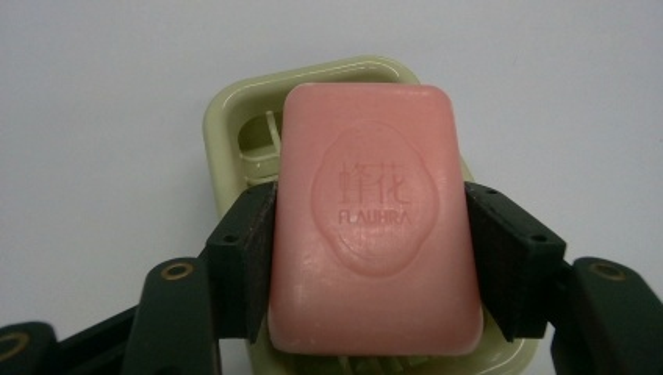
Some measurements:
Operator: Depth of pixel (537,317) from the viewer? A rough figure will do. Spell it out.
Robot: Seven centimetres
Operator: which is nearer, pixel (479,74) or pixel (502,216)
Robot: Pixel (502,216)
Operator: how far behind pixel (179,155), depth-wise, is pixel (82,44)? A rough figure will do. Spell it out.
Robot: Two centimetres
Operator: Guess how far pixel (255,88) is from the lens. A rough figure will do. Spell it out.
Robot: Thirteen centimetres
